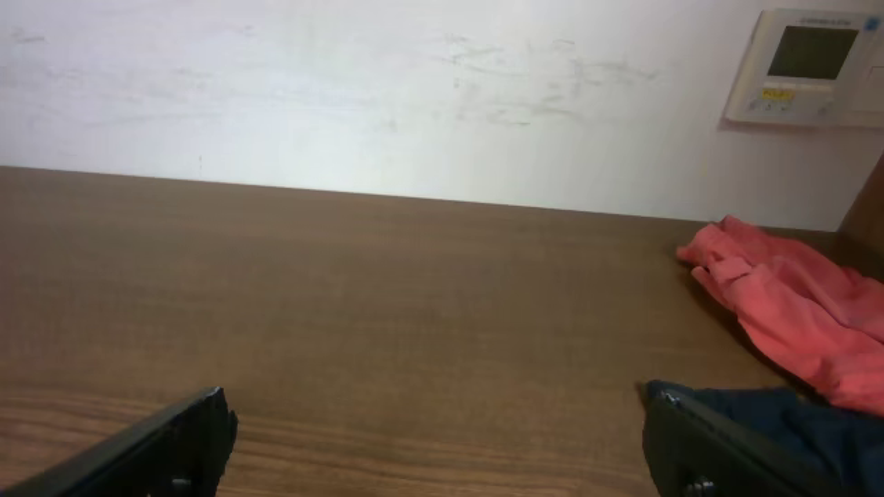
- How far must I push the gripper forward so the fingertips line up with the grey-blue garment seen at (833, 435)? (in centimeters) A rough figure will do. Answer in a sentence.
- The forward distance from the fingertips along the tool axis to the grey-blue garment seen at (833, 435) is 14 centimeters.
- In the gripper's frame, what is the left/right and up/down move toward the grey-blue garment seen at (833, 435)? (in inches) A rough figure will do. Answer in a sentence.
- To line the gripper up with the grey-blue garment seen at (833, 435) in its own frame, it should move 10 inches right and 6 inches down.
